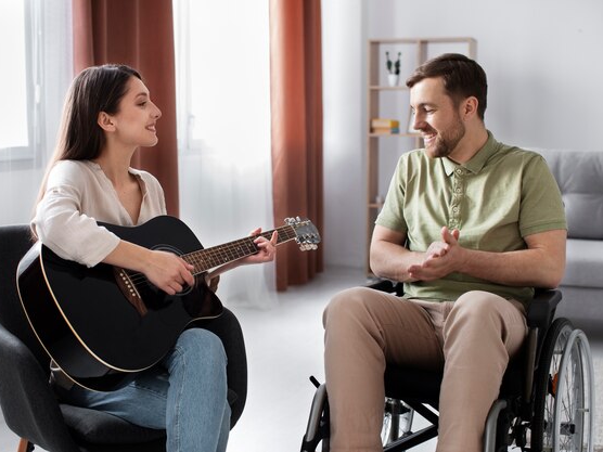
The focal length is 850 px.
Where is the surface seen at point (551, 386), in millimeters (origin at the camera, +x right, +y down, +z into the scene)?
(538, 345, 1839)

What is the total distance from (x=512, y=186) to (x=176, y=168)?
189cm

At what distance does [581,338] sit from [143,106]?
3.77 ft

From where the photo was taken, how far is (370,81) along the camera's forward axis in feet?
16.9

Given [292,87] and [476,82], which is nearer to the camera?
[476,82]

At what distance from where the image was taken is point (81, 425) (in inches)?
61.9

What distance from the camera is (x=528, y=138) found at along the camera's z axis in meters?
5.24

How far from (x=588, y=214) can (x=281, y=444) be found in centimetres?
230

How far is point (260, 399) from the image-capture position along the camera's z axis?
117 inches

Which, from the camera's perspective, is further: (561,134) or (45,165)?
(561,134)

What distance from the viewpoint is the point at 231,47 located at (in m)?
4.28

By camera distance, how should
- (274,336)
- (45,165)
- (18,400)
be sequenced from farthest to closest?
(274,336) → (45,165) → (18,400)

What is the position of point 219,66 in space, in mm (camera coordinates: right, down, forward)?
(-404, -786, 4190)

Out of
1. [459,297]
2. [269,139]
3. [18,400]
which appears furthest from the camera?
[269,139]

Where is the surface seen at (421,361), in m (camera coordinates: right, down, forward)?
(0.27, 0.31, 1.93)

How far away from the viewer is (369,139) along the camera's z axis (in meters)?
5.19

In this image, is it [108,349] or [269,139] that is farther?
[269,139]

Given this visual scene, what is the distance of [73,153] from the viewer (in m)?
1.83

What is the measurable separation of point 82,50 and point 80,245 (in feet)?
5.01

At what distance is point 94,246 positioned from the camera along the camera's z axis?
5.31 feet

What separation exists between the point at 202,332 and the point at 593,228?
2.93 meters

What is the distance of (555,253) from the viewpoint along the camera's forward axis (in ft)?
6.44

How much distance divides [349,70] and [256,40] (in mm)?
1146
